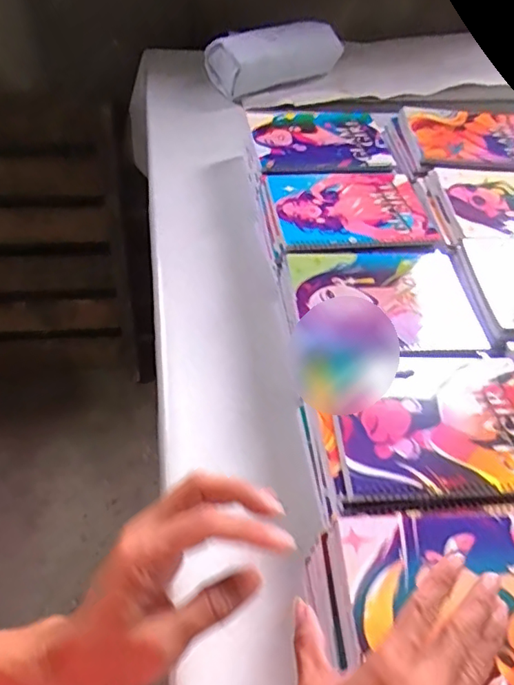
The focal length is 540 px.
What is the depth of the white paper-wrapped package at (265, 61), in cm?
102.6
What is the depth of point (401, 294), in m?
0.603
